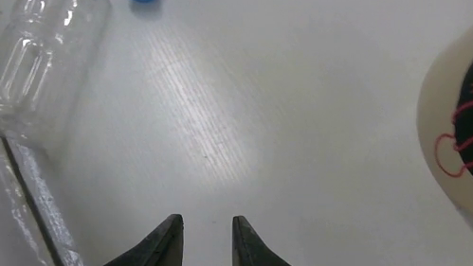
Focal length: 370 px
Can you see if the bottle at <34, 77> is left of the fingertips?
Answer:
Yep
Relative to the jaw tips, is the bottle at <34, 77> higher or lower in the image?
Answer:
Higher
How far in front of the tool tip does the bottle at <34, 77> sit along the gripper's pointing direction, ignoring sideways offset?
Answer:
0.223 metres
